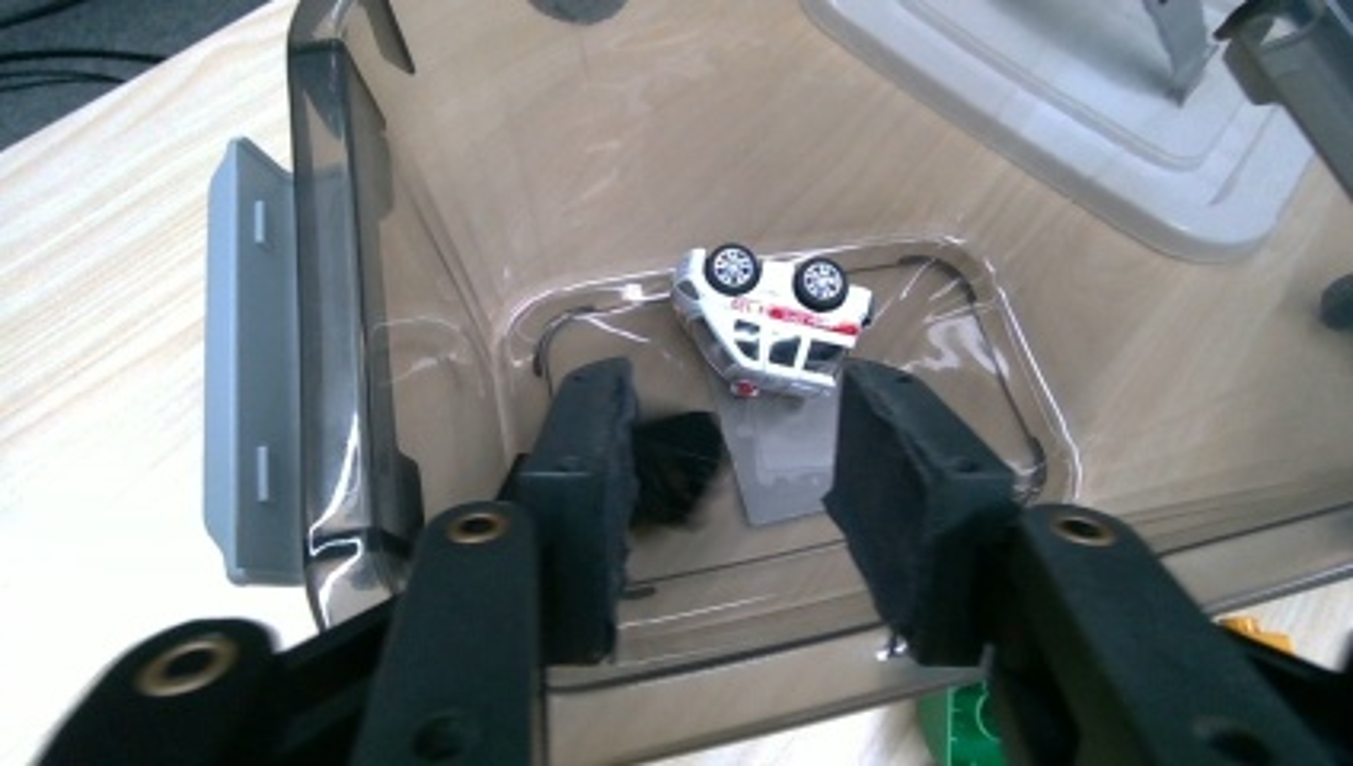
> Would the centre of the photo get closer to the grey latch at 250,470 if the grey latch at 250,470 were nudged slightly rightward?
yes
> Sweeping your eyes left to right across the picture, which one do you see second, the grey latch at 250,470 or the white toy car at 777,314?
the white toy car
